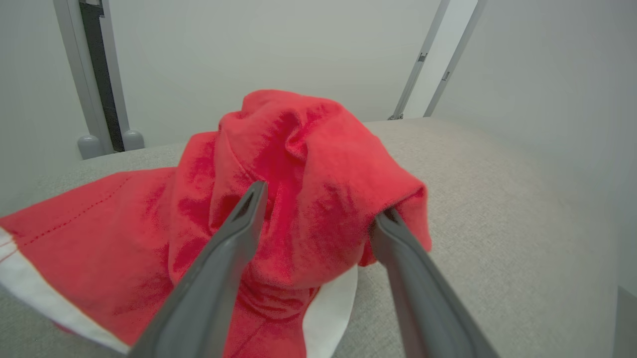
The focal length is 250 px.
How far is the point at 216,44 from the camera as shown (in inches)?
21.18

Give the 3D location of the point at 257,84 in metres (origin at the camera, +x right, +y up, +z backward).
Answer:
(-0.161, 0.253, -0.655)

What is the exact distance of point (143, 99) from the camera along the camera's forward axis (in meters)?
0.511

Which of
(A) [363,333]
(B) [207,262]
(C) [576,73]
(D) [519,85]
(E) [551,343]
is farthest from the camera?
(D) [519,85]

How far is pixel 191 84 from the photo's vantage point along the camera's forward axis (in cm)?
55.4

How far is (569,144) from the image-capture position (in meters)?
0.619

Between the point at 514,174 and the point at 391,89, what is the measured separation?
71.0 centimetres

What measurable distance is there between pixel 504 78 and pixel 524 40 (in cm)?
10.9

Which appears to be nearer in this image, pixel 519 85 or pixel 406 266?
pixel 406 266

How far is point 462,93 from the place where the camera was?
0.852 metres

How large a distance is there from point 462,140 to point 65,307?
2.093ft

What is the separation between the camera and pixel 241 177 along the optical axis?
0.111 meters

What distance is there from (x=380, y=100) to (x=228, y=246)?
1.074m

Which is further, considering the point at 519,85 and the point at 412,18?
the point at 412,18

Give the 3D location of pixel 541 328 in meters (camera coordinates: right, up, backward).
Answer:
(0.197, -0.132, -0.200)

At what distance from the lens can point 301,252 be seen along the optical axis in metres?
0.103

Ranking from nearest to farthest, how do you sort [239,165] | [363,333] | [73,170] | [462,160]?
[239,165] < [363,333] < [73,170] < [462,160]

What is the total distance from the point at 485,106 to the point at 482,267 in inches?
29.11

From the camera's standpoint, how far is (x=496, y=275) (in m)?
0.238

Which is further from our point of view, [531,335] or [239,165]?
[531,335]

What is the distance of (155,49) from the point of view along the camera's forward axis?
474mm

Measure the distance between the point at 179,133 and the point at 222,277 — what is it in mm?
637

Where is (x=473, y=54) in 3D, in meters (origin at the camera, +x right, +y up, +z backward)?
(0.515, 0.407, -0.776)
